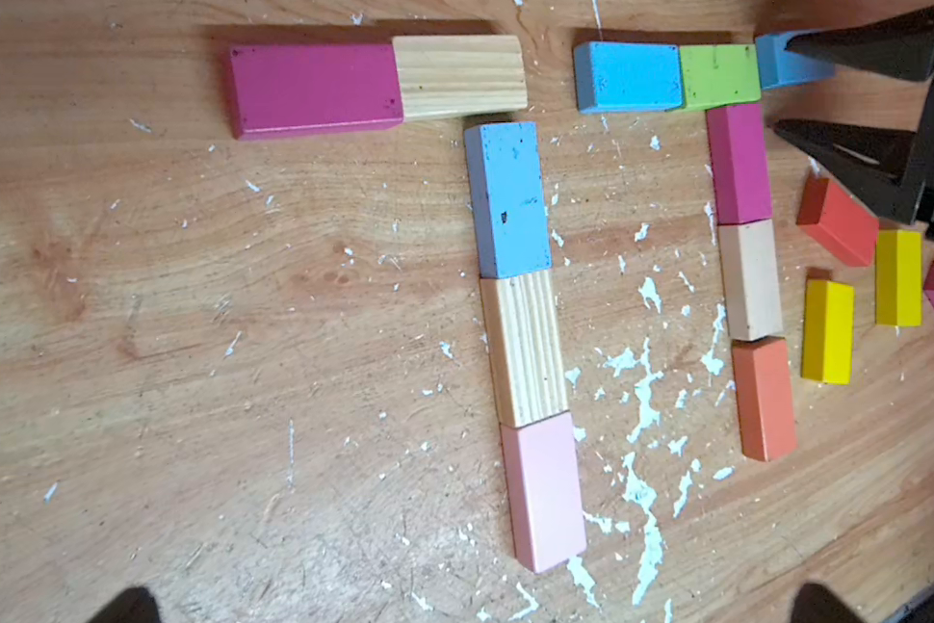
Width-wise, the pale pink block @ 543,446 comes in at 34 mm.
Width-wise, the blue block @ 498,144 comes in at 32 mm.
The estimated distance from the blue block @ 498,144 to the pale pink block @ 543,446 is 123 mm.
The actual length of the pale pink block @ 543,446 is close to 61 mm.
